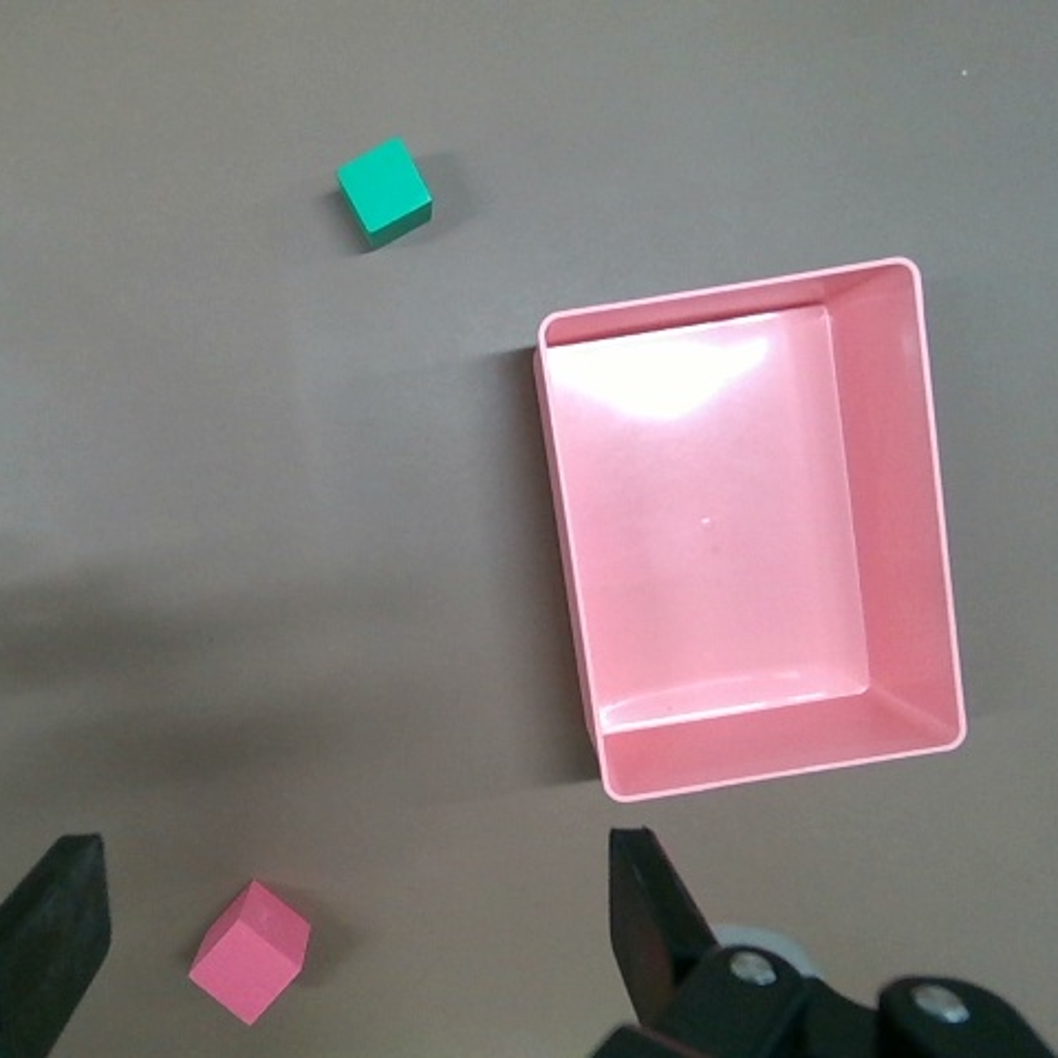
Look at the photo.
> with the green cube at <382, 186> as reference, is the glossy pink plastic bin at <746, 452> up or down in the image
down
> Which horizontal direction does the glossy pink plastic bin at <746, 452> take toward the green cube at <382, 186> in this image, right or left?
left
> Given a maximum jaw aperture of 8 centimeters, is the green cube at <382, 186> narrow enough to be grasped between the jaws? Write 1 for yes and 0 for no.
1
